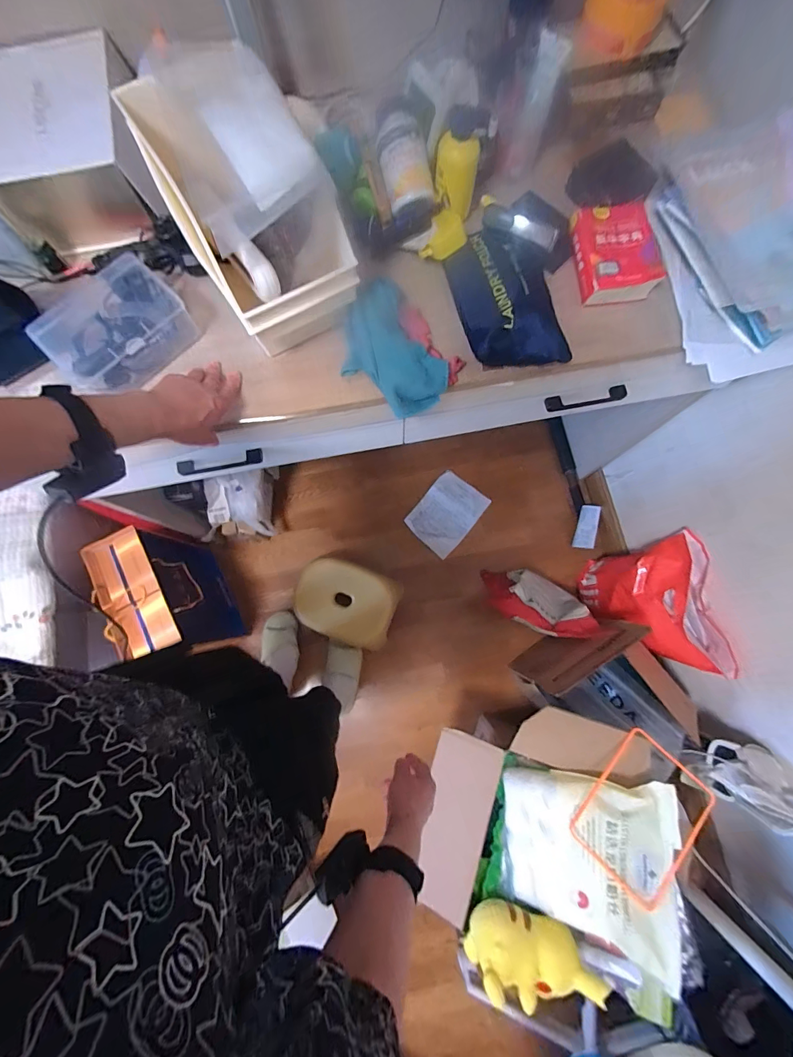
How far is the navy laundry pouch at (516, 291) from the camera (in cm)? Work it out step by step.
Edges: (482, 228), (527, 367)
True span ~ 19.9 cm
Span in the image = sqrt((527 - 482)**2 + (367 - 228)**2) = 146 px
Focal length ~ 380 px
Distance = focal length * true span / span in the image = 380 * 19.9 / 146 = 51.8 cm
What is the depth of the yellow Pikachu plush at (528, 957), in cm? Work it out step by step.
Edges: (462, 938), (610, 994)
True span ~ 30.0 cm
Span in the image = sqrt((610 - 462)**2 + (994 - 938)**2) = 158 px
Distance = focal length * true span / span in the image = 380 * 30.0 / 158 = 72.2 cm
